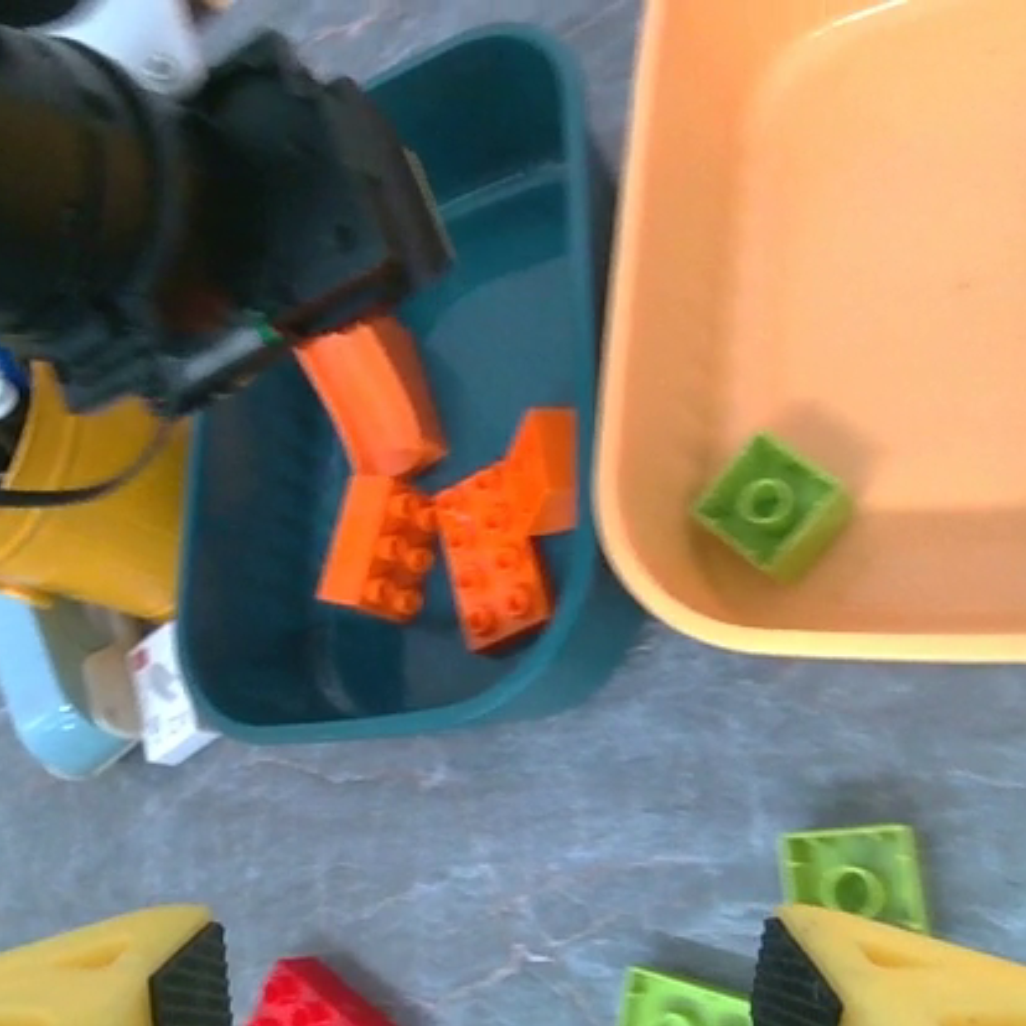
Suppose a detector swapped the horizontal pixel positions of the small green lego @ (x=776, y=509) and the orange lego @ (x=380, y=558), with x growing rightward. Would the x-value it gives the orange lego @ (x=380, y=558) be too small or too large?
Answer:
Too large.
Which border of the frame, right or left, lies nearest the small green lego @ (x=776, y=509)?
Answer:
Right.
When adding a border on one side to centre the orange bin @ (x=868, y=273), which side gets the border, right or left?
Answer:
Right.
